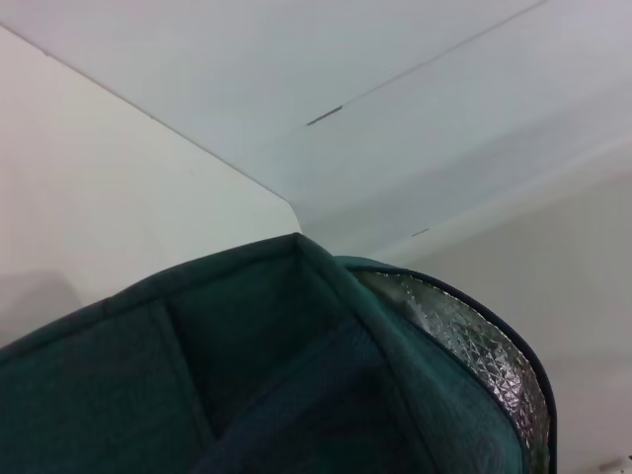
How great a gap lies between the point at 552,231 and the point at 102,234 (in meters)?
1.308

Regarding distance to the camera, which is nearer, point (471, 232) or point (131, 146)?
point (131, 146)

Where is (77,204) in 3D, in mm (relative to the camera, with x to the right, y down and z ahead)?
(-141, -21, 367)

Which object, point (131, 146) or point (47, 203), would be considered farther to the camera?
point (131, 146)

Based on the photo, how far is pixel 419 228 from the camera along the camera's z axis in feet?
4.095

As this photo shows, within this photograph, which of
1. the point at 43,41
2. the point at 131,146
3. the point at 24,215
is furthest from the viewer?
the point at 131,146

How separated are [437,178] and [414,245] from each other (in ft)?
1.379

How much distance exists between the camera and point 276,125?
62.6cm

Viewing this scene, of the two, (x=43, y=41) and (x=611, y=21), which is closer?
(x=43, y=41)

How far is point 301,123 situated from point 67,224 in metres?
0.340

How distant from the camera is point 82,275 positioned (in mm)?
342

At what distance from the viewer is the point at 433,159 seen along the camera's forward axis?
34.77 inches

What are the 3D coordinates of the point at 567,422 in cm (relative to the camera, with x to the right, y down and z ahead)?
(62.3, 44.3, 147.5)

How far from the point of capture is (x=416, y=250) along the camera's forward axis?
144.1 cm

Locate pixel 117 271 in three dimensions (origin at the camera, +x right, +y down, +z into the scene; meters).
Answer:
(-0.120, 0.019, 0.377)

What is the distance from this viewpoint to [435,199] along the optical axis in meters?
1.082

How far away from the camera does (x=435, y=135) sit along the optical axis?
801 mm

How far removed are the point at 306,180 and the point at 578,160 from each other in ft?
2.089

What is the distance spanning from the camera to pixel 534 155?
103.3 cm

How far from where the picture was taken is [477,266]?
4.931 feet

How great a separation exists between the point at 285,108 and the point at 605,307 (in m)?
1.166

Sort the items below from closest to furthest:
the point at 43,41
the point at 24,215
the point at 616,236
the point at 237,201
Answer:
the point at 24,215, the point at 43,41, the point at 237,201, the point at 616,236

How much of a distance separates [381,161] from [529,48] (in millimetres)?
238
